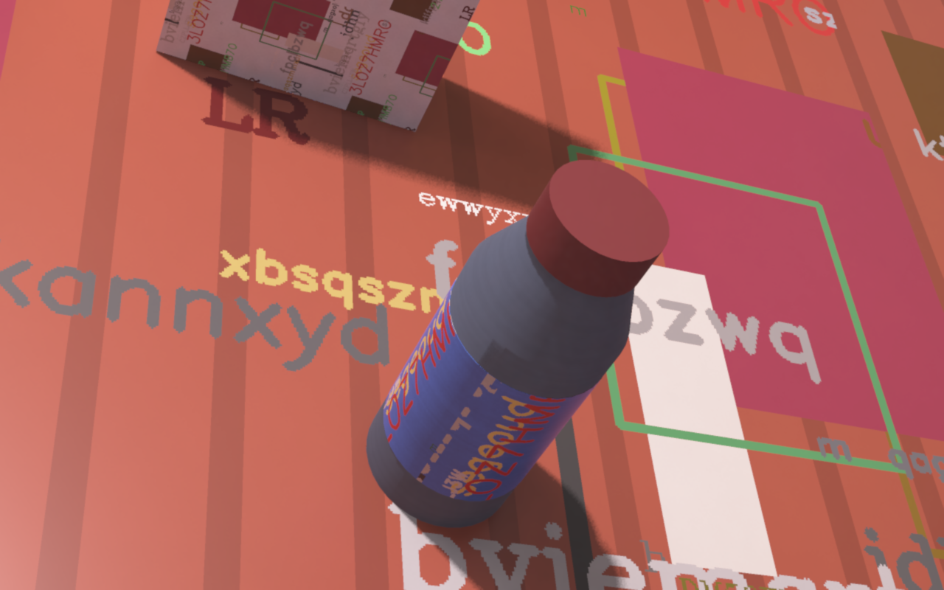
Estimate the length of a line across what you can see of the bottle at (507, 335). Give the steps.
Physical size ≈ 4.2 cm
Opposite edges: (449, 290), (587, 396)
Size in pixels = √((587 - 449)² + (396 - 290)²) = 174 px
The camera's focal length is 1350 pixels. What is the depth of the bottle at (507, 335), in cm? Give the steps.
Depth = focal length × physical size / size in pixels = 1350 × 4.2 / 174 = 32.6 cm
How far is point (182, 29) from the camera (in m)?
0.43
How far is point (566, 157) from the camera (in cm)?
48.5
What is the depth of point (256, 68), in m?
0.44
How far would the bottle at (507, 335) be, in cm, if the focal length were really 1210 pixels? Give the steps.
Depth = focal length × physical size / size in pixels = 1210 × 4.2 / 174 = 29.2 cm
